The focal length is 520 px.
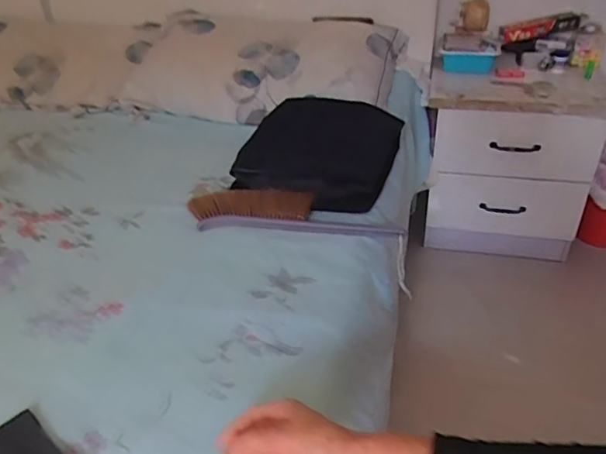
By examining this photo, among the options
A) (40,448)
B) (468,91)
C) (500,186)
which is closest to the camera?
(40,448)

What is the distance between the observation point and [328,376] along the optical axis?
0.628 meters

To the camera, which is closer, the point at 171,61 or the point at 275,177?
the point at 275,177

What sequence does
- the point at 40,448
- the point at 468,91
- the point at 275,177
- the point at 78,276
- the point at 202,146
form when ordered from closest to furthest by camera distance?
the point at 40,448 → the point at 78,276 → the point at 275,177 → the point at 202,146 → the point at 468,91

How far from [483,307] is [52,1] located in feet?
5.074

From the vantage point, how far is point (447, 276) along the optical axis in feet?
4.968

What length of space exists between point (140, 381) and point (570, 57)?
1292 millimetres

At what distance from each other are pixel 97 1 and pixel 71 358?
3.923 ft

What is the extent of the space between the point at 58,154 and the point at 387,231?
2.384 feet

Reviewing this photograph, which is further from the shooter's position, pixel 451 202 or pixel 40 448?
pixel 451 202

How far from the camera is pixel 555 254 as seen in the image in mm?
1457

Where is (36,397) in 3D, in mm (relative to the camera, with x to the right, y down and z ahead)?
(-308, 196, 596)

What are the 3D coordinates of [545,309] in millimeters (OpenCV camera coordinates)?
(682, 232, 1452)

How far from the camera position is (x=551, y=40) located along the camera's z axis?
1.306 m

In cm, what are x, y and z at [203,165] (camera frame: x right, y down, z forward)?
(-20.1, -12.5, 104.4)

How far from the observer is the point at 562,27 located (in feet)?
4.314

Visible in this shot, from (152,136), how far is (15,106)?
1.507 ft

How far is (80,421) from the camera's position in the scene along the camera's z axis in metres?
0.570

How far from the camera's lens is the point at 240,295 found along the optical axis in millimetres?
730

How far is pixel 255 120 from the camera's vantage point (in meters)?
1.184

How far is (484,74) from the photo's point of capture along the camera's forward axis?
124.6cm

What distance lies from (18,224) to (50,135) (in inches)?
13.13

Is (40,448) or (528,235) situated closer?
(40,448)
